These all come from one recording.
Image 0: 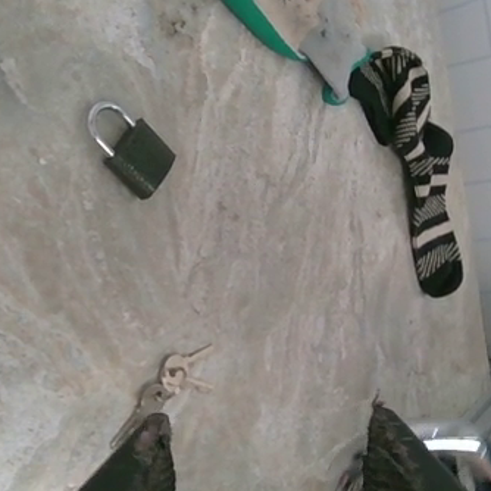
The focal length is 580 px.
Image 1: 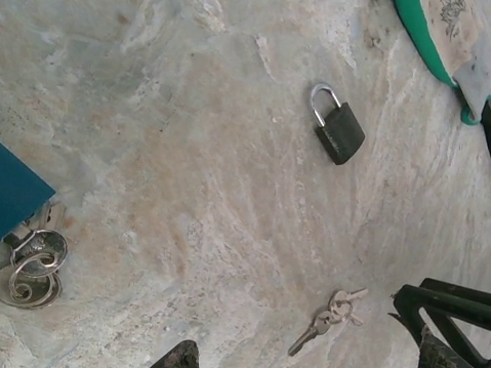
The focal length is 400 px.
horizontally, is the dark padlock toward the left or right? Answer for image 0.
Left
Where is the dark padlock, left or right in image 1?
Right
